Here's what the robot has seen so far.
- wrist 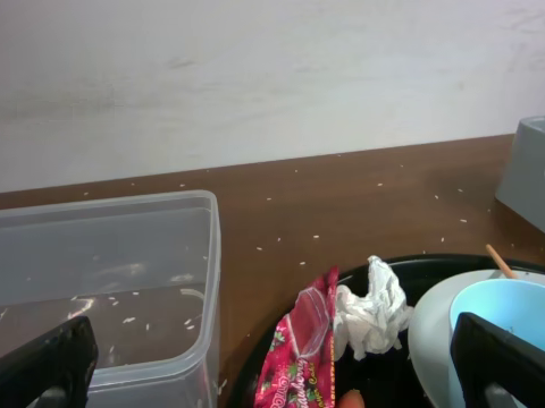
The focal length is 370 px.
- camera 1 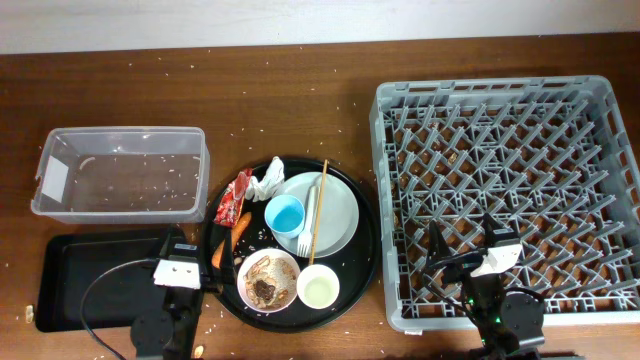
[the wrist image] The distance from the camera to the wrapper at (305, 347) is 27.1 cm.
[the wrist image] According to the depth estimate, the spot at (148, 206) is 32.8 cm from the camera.
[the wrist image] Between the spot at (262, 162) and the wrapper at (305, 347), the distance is 41.1 cm.
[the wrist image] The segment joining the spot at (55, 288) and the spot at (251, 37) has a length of 41.9 cm.
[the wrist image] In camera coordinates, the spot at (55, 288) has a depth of 36.1 cm.
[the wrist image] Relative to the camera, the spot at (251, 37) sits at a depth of 54.6 cm.
